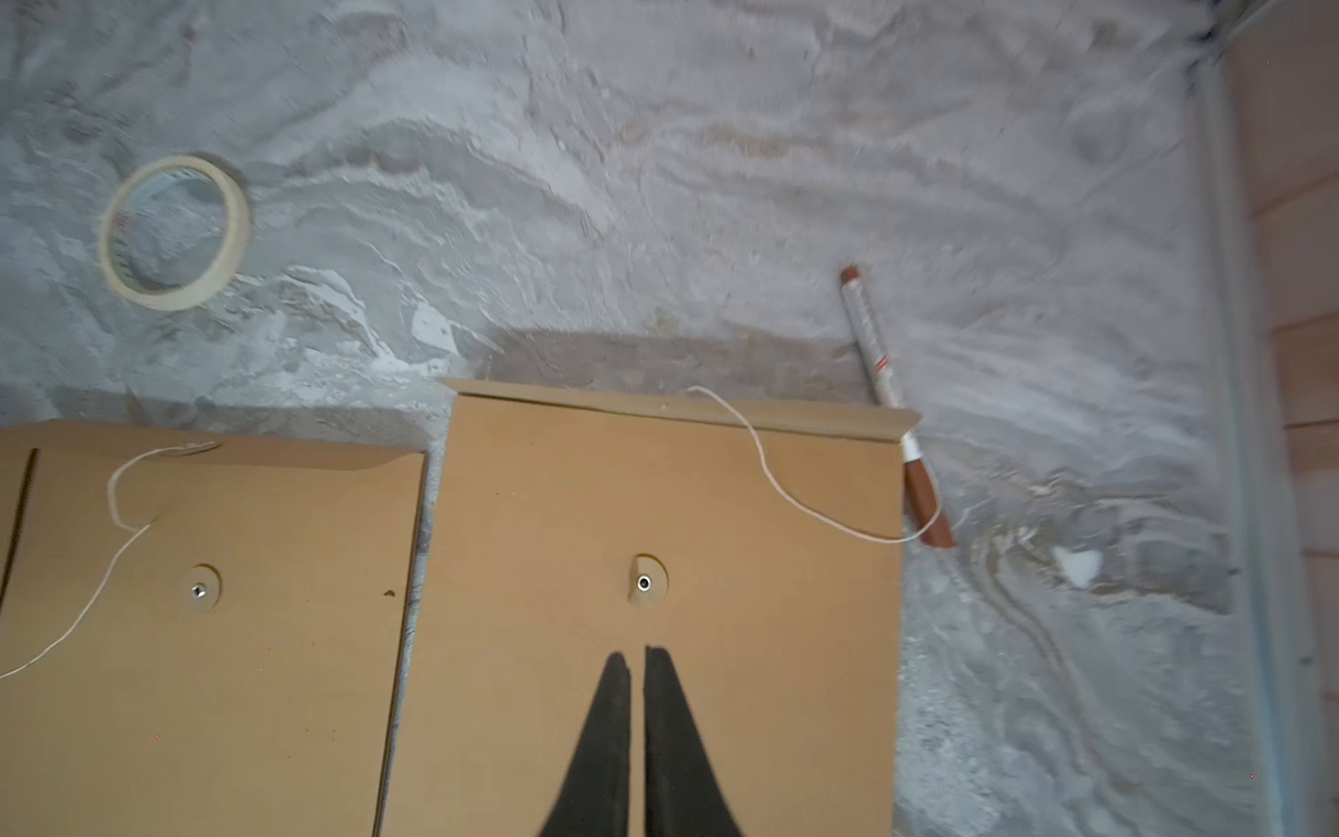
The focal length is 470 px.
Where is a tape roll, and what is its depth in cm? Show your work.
Position in the image: (174, 169)
Endpoints: (143, 305), (205, 161)
Span in pixels = sqrt((205 - 143)^2 + (305 - 161)^2) = 157 px
Actual span: about 9.3 cm
Depth = focal length * actual span / span in pixels = 470 * 9.3 / 157 = 27.8 cm
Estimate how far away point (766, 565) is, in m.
0.238
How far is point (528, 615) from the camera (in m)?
0.244
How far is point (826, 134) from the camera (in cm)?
27.7
